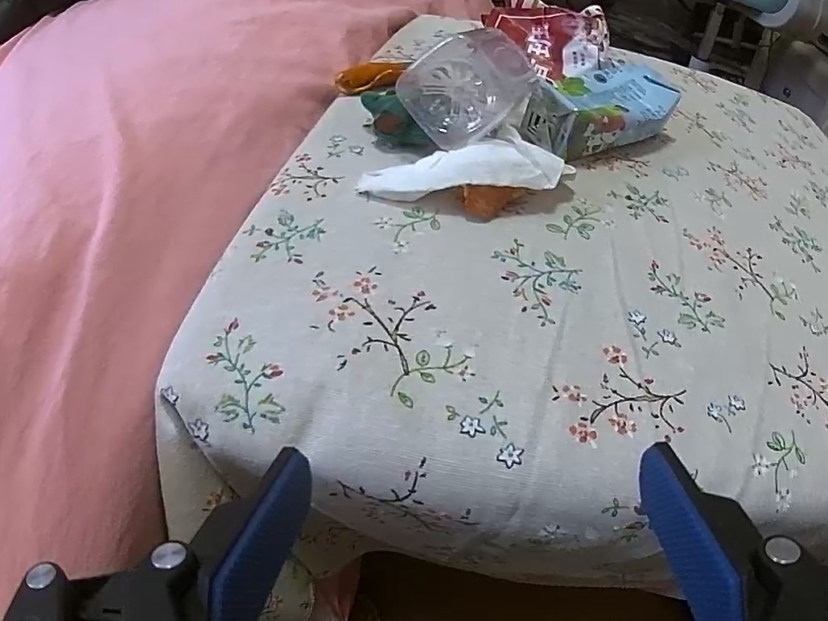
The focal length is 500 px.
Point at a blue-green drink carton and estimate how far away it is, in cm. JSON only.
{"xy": [606, 112], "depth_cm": 29.6}
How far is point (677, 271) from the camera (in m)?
0.258
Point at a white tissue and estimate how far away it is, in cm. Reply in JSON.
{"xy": [467, 171], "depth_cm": 25.4}
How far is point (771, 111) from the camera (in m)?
0.452
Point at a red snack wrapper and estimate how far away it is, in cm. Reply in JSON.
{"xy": [546, 33], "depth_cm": 37.0}
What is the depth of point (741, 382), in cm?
21.2
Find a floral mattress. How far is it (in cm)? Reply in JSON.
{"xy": [554, 333], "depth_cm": 21.7}
